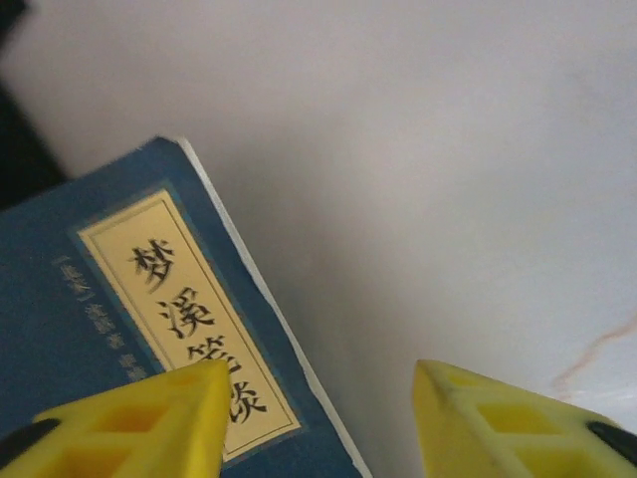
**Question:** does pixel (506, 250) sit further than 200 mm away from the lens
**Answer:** No.

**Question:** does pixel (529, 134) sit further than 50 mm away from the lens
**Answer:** Yes.

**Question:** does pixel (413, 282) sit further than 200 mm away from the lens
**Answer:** No.

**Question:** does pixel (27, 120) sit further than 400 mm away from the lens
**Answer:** No.

